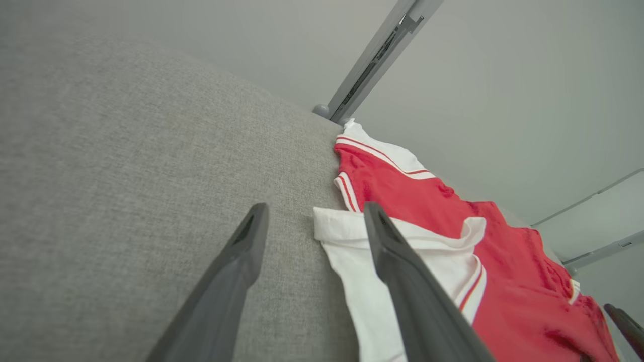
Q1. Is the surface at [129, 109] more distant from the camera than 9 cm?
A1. yes

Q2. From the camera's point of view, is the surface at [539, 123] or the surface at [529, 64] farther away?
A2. the surface at [539, 123]

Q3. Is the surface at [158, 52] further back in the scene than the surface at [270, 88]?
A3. no

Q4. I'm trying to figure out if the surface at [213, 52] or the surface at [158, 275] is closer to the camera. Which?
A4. the surface at [158, 275]

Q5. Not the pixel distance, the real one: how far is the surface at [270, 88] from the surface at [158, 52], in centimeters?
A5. around 37.9 cm

